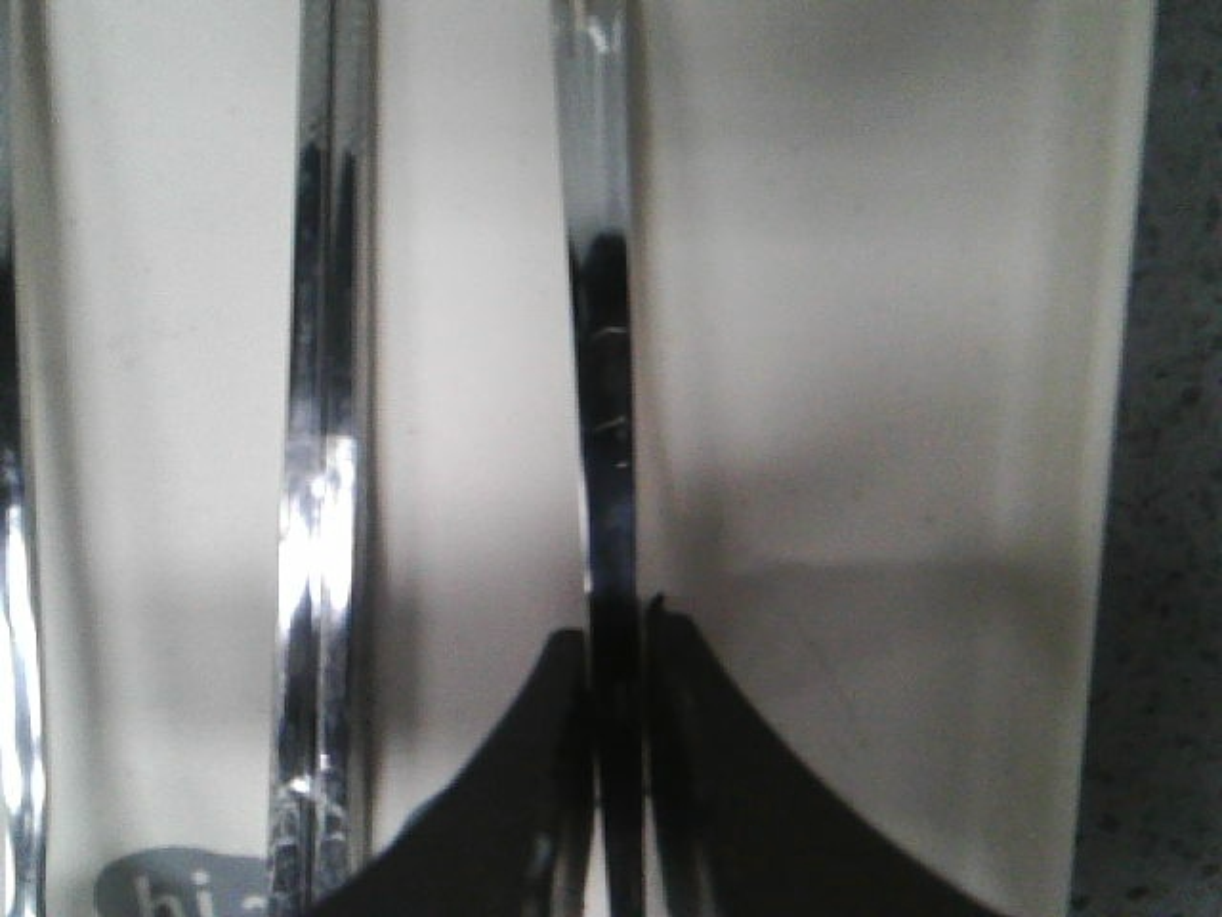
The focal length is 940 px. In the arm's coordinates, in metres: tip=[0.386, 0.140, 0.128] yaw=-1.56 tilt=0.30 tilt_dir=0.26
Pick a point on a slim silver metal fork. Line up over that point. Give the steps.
Slim silver metal fork: pixel (316, 845)
Spot straight below the gripper: (629, 694)
Error right in the picture ≈ -0.044 m
Error up in the picture ≈ -0.024 m
Picture right, in the arm's axes = (cos(yaw), sin(yaw)) = (cos(-1.56), sin(-1.56)) = (0.011, -1.000)
Picture up, in the arm's axes = (-sin(yaw), cos(yaw)) = (1.000, 0.011)
Move = error right × picture right + error up × picture up = -0.044 × (0.011, -1.000) + (-0.024) × (1.000, 0.011) = (-0.024, 0.044) m
New position = tip + move = (0.386, 0.140) + (-0.024, 0.044) = (0.362, 0.184) m
Length of the move = √((-0.024)² + 0.044²) = 0.050 m
Lined up before moving (within 0.02 m)? 0.050 ≥ 0.02, so no
